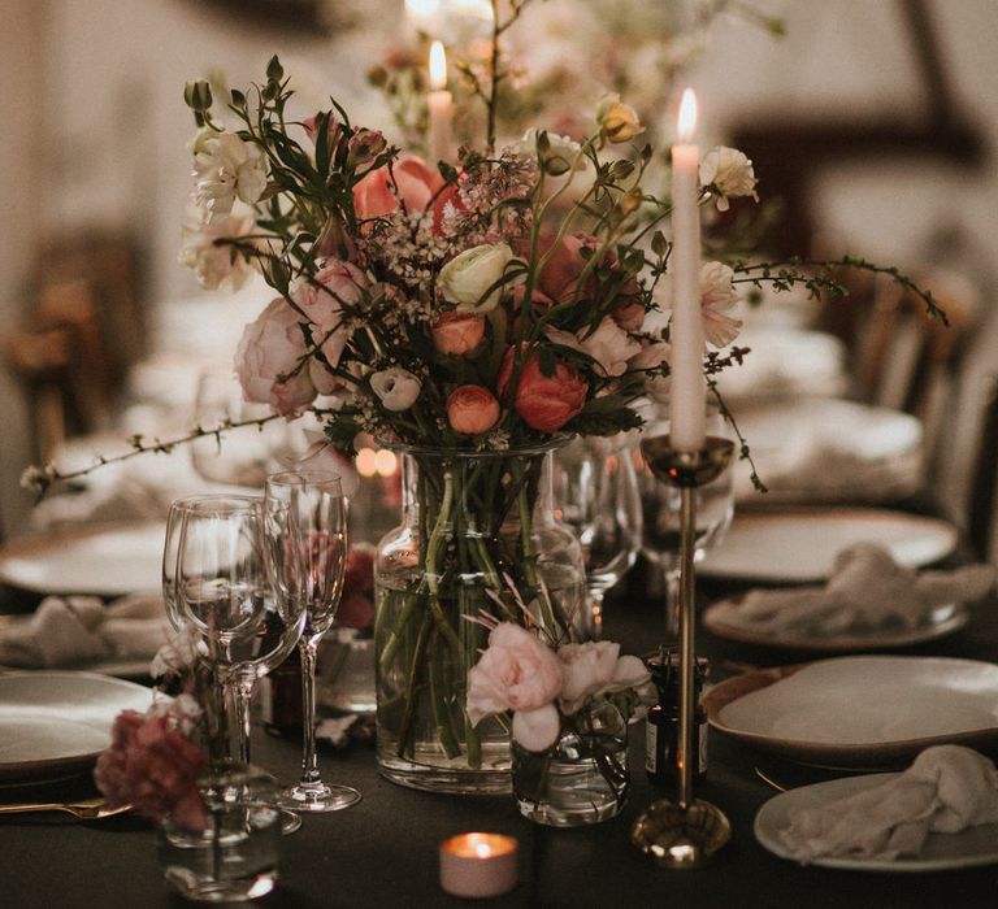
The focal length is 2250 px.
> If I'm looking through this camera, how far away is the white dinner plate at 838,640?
roughly 1.76 m
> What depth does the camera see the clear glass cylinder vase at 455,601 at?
roughly 1.46 m
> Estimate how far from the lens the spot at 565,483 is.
roughly 1.70 m
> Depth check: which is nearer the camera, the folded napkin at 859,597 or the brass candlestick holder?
the brass candlestick holder
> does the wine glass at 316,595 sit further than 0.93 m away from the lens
yes
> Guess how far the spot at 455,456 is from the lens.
roughly 1.45 m
